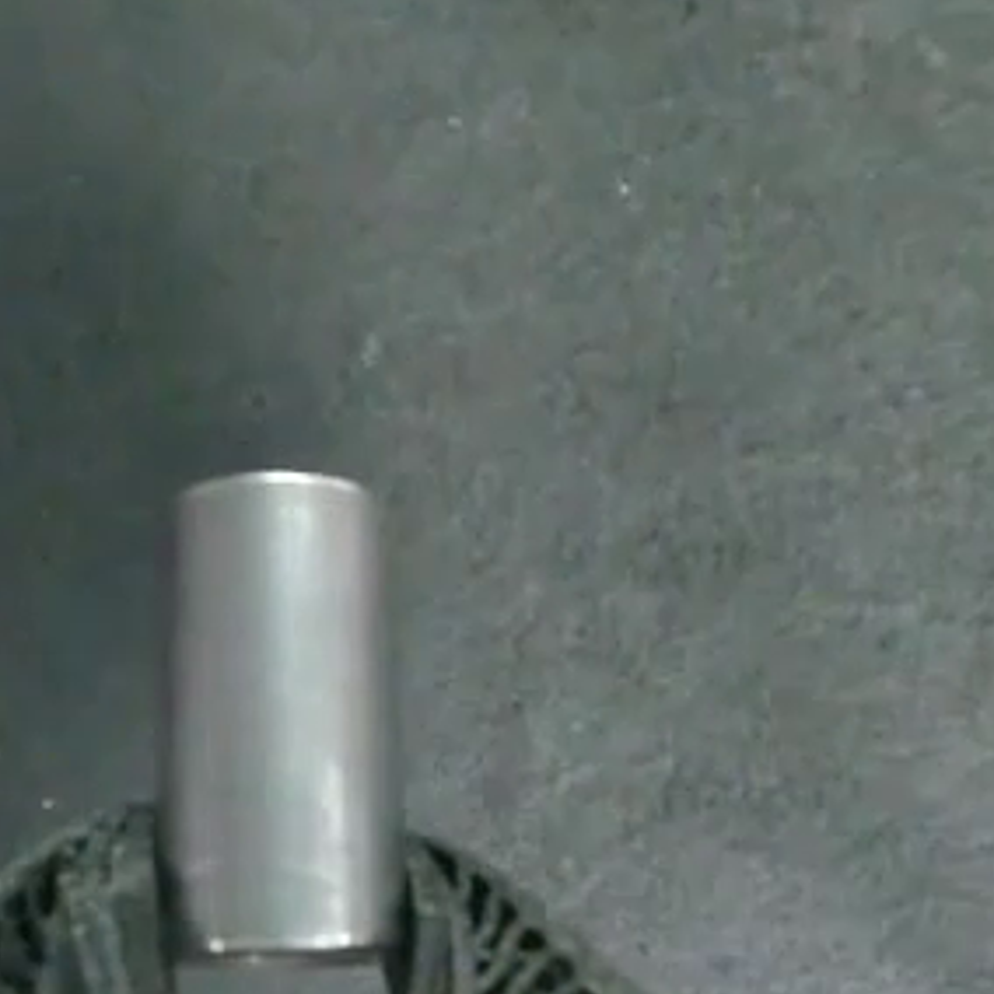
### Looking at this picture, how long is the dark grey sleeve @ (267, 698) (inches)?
About 1.5 in.

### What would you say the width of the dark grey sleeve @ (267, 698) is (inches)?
About 0.7 in.

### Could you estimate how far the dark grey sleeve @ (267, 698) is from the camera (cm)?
About 12.5 cm.

